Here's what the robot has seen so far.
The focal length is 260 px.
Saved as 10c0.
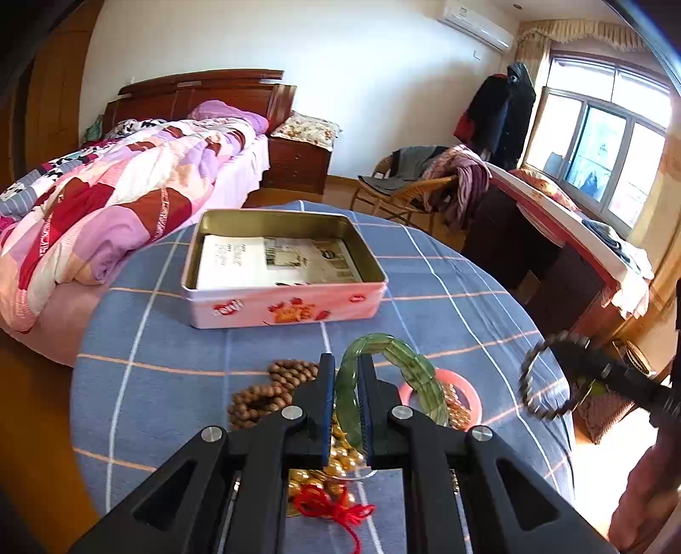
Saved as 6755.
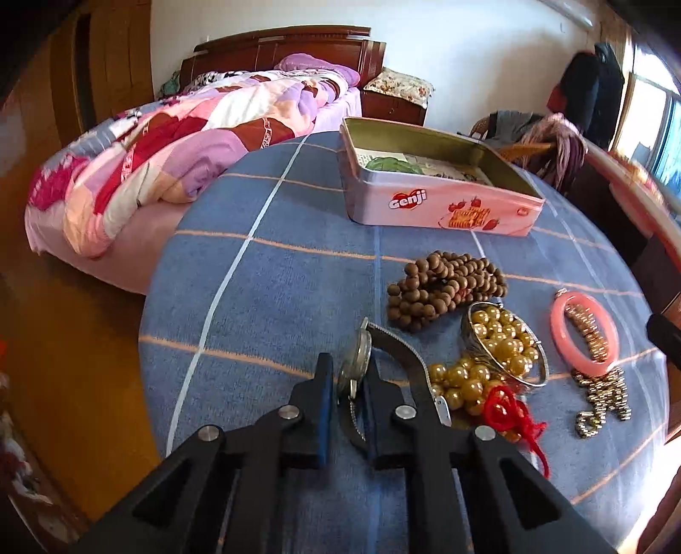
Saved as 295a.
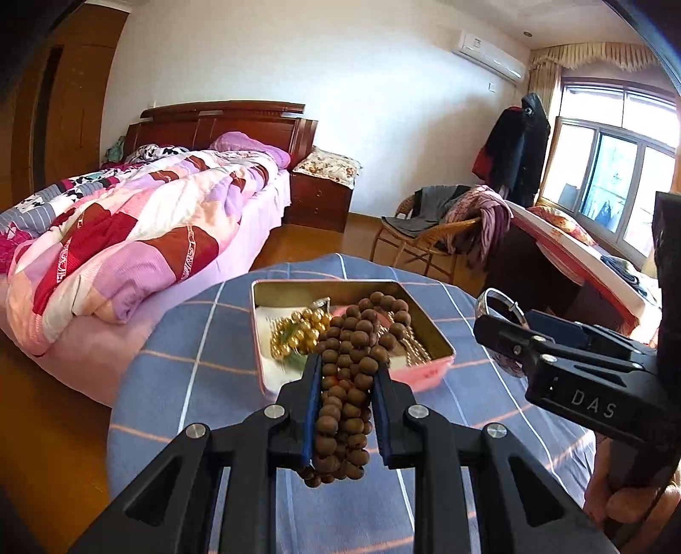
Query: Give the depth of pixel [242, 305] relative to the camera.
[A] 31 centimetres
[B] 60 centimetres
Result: [A] 31 centimetres
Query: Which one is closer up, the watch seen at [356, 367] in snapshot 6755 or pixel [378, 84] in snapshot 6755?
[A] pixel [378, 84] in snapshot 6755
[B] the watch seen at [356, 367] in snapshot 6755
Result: [B] the watch seen at [356, 367] in snapshot 6755
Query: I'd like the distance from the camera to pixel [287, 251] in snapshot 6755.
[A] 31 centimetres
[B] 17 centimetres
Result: [B] 17 centimetres
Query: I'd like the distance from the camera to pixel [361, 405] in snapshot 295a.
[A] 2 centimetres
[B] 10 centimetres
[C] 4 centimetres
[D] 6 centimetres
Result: [B] 10 centimetres
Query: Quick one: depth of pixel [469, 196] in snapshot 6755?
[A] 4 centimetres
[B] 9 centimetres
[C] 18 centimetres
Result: [C] 18 centimetres
